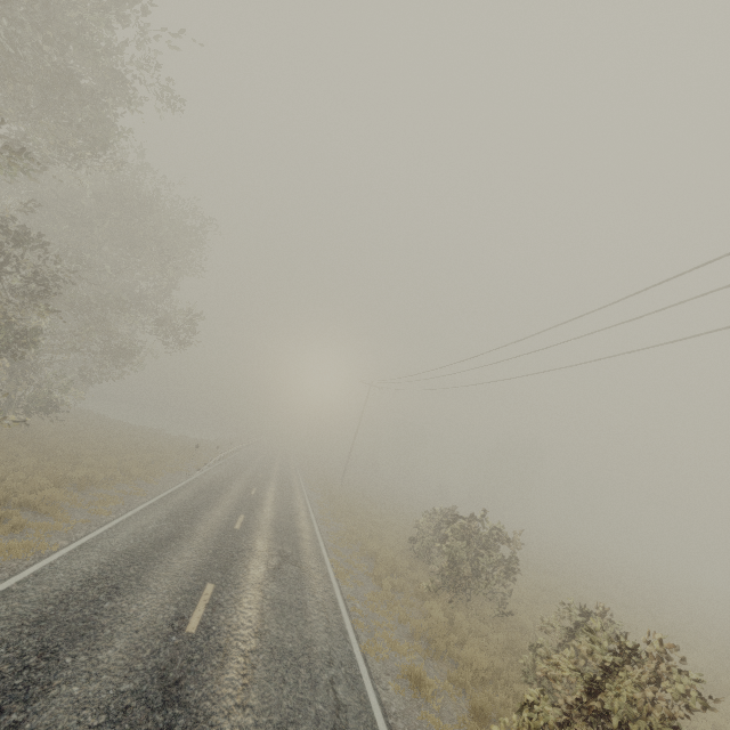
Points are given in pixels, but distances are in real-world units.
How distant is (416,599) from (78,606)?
1039 cm

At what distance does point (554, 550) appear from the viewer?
35000 mm

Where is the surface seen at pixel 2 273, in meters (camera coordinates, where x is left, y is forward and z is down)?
(10.84, 10.92, -2.75)

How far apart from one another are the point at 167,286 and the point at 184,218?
16.8ft

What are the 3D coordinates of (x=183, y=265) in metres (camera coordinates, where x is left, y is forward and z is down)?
(13.33, 26.75, -7.31)

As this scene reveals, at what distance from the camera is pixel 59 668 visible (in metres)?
5.36

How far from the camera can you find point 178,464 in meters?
24.9

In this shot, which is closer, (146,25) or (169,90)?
(146,25)

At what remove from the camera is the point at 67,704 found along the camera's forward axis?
4832 millimetres

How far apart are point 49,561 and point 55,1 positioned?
1583cm

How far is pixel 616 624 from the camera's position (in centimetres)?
905

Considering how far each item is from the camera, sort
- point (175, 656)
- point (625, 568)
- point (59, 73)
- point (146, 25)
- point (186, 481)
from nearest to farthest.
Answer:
1. point (175, 656)
2. point (59, 73)
3. point (146, 25)
4. point (186, 481)
5. point (625, 568)

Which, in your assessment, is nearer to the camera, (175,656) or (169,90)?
(175,656)

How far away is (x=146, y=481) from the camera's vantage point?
18.3 metres

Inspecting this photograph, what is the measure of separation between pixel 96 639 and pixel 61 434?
22278mm

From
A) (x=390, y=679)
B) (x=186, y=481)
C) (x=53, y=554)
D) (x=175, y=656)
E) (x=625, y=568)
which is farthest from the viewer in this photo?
(x=625, y=568)

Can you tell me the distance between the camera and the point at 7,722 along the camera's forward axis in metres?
4.38

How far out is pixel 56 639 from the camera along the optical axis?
594cm

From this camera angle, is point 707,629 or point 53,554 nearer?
point 53,554

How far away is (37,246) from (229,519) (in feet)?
39.6
